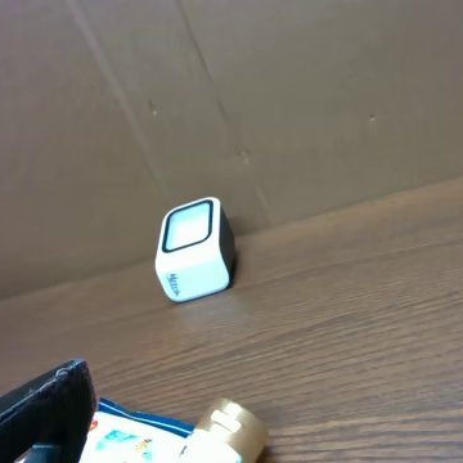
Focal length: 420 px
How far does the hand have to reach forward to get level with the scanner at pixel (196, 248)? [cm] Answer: It's 39.3 centimetres.
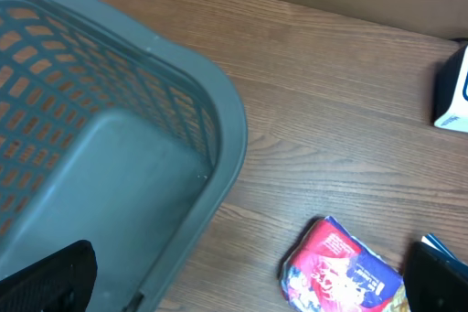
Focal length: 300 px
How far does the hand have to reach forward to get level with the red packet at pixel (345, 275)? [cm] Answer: It's 20.7 centimetres.
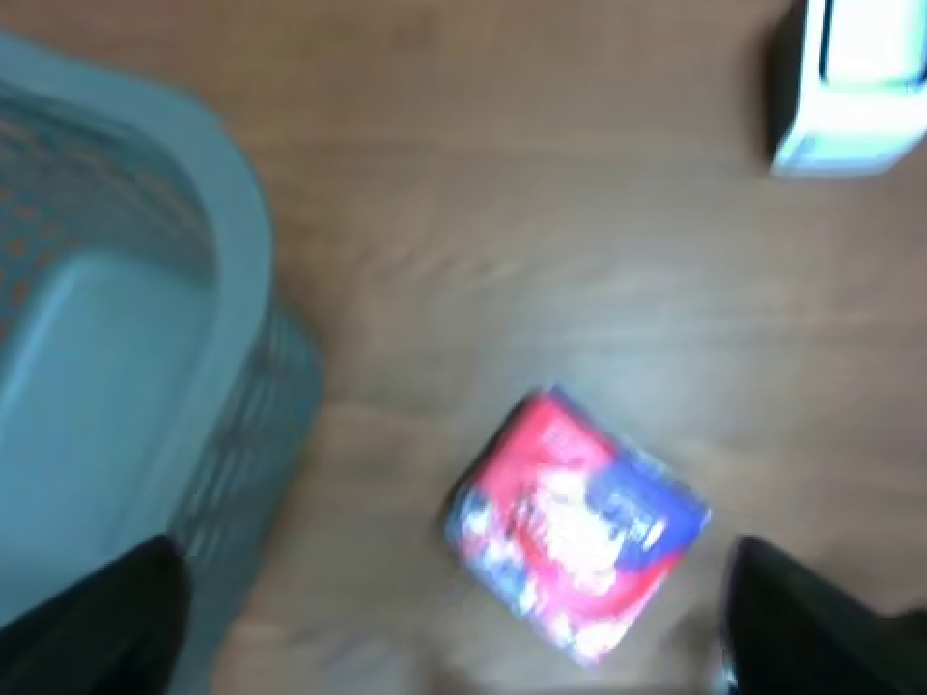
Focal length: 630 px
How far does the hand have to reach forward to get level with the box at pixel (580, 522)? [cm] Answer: It's 23.1 centimetres.
